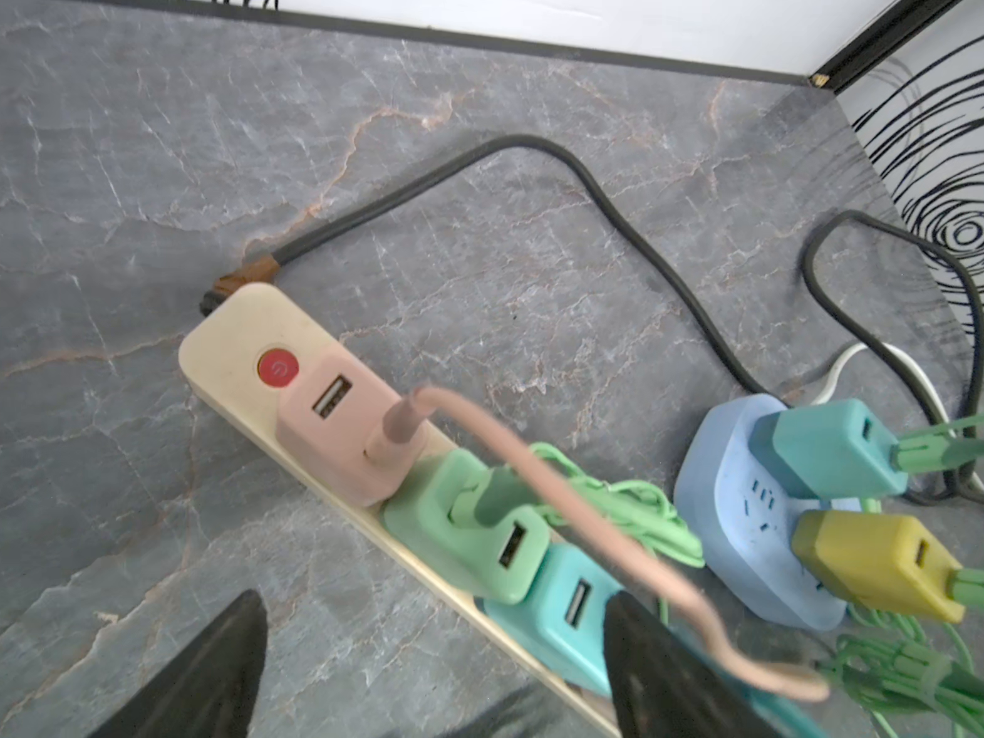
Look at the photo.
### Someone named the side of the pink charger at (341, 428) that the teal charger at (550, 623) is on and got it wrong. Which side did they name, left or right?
left

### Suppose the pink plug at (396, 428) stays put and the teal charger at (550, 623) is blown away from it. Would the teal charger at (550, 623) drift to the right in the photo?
yes

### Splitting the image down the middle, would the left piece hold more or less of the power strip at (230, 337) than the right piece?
more

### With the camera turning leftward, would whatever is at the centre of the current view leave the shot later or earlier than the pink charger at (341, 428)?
earlier

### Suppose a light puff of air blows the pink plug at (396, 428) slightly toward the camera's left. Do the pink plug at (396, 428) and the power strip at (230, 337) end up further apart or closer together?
closer together

